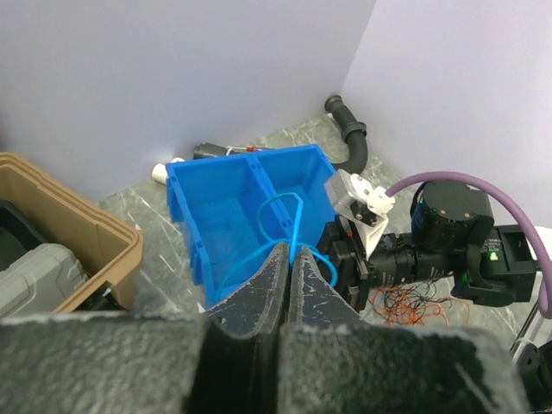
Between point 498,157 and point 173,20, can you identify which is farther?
point 498,157

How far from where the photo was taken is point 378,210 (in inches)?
12.88

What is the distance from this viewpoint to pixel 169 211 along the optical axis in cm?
69.4

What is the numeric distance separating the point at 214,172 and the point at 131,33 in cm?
25.1

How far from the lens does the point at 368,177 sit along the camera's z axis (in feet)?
3.00

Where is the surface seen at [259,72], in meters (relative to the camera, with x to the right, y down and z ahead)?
(-0.032, -0.275, 0.766)

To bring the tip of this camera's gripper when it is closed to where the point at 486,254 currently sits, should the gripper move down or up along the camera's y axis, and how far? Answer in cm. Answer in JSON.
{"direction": "down", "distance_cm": 3.1}

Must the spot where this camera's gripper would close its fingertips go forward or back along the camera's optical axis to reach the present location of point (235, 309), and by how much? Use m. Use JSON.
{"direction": "back", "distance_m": 0.065}

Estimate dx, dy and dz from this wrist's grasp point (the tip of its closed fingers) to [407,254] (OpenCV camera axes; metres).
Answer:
(0.130, 0.031, 0.230)

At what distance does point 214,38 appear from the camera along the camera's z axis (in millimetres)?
641

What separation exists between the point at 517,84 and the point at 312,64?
1.430ft

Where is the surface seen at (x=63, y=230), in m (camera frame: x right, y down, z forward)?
(-0.292, 0.033, 0.541)

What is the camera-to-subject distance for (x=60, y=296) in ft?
1.57

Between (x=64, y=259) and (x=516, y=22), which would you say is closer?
(x=64, y=259)

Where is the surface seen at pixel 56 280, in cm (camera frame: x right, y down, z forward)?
(-26.2, 8.9, 46.9)

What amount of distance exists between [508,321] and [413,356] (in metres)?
0.86

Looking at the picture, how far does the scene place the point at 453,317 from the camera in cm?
69.7

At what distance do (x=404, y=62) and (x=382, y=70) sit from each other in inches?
2.50

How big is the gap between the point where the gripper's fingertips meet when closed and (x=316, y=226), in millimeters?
628

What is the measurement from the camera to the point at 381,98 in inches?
36.82

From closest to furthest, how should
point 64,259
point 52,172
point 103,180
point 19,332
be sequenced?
1. point 19,332
2. point 64,259
3. point 52,172
4. point 103,180

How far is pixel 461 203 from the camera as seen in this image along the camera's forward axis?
0.33m

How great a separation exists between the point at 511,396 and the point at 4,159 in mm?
608

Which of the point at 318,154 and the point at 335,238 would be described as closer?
the point at 335,238

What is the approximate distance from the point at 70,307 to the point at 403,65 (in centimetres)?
81.1

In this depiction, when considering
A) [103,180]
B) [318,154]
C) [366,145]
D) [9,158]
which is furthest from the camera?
[366,145]

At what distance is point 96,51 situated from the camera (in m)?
0.53
